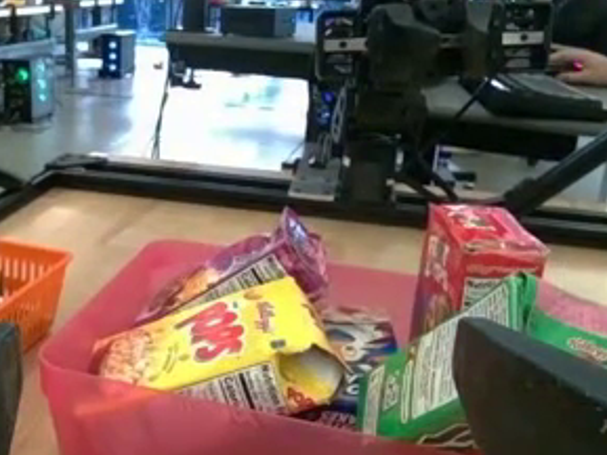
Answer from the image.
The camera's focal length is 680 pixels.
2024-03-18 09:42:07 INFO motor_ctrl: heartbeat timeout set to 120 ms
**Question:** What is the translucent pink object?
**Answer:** A plastic bin

**Question:** I'd like to know how much farther the spot at pixel x=85, y=107 is than the spot at pixel x=320, y=154 from where the camera is. Give it in inches. Round it.
**Answer:** ~159 inches.

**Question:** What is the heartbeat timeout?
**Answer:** 120 ms

**Question:** Say the depth of the spot at pixel x=311, y=430. Give it in inches. Round it.
**Answer:** ~11 inches.

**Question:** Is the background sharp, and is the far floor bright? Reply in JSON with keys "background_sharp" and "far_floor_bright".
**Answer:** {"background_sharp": false, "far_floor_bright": true}

**Question:** closer one? the spot at pixel x=49, y=40 / the spot at pixel x=49, y=177
**Answer:** The spot at pixel x=49, y=177.

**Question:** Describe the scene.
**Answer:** A pink plastic bin full of packaged food sits on a light wooden surface, with part of an orange basket to the left. Behind it are a black frame, robotic-looking equipment, desks and computers, and a hand is visible at the upper right. Dark gripper parts show at the lower edges.

**Question:** Could you figure out which of the yellow box seen at x=217, y=340 and the spot at pixel x=229, y=141 is farther away?
**Answer:** The spot at pixel x=229, y=141.

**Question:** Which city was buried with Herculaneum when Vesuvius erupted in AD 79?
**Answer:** Pompeii was buried in the same eruption.

